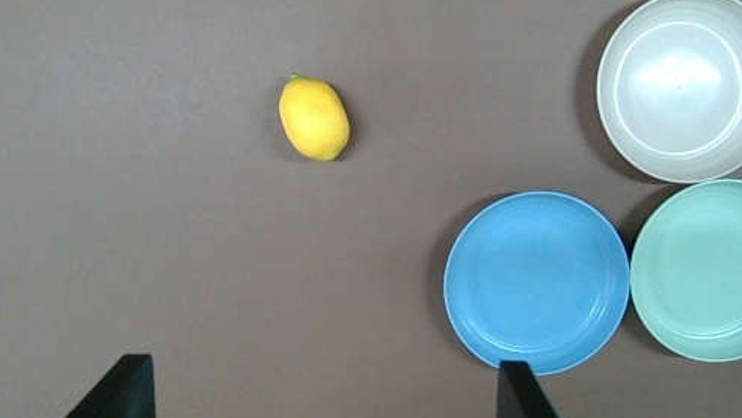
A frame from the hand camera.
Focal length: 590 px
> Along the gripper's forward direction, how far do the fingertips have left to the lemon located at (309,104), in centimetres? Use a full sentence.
The approach-axis offset between the TCP and the lemon located at (309,104) is 40.6 cm.
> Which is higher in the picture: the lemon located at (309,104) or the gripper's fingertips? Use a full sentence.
The lemon located at (309,104) is higher in the picture.
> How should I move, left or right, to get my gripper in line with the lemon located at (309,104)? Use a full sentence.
Aligning the TCP with the lemon located at (309,104) requires a shift to the left.
